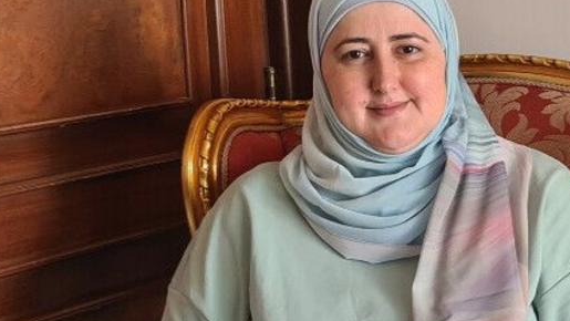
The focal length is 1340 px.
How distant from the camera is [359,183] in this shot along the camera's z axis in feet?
5.29

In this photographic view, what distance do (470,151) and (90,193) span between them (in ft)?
2.22

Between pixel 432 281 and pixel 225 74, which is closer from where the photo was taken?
pixel 432 281

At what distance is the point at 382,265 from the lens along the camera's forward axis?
1590mm

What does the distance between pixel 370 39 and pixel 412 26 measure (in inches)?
2.1

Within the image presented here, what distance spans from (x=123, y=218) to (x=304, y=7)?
1.67 feet

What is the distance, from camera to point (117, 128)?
2.09 meters

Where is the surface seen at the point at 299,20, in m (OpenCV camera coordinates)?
(0.03, -0.24, 2.35)

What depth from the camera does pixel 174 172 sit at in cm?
221

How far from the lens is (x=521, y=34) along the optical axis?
2.11 metres

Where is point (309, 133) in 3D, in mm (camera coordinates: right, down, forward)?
(31, -34, 1718)

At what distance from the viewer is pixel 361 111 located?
5.29ft

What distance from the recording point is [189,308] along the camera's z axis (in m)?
1.68

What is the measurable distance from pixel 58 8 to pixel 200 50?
12.8 inches

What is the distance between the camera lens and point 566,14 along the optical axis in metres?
2.06

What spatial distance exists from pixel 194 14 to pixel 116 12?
184 mm

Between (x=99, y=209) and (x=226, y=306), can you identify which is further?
(x=99, y=209)

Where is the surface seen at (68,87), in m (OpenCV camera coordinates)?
(-0.32, -0.11, 2.01)

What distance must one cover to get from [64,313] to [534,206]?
79 centimetres

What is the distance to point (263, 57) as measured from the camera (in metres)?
2.37
